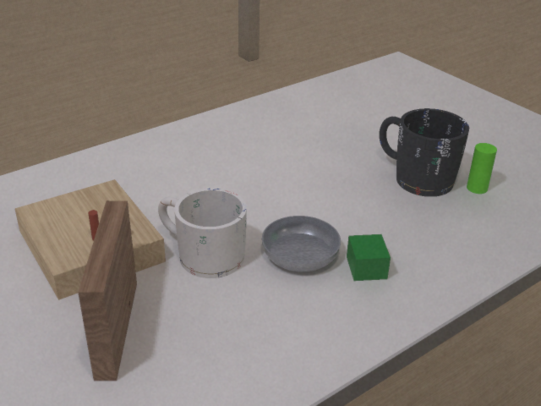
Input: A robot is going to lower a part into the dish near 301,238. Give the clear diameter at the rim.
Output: 3.3 inches
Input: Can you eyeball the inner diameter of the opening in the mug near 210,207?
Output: 2.7 inches
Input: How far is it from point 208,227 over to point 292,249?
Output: 4.7 inches
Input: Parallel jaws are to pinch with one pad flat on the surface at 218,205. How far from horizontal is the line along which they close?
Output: 1 degree
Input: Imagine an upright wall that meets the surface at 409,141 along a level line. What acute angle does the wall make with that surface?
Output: 1 degree
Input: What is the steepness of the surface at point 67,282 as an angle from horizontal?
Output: 90 degrees
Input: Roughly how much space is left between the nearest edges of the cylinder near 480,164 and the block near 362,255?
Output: 7.5 inches
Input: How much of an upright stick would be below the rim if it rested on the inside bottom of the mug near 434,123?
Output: 3.2 inches
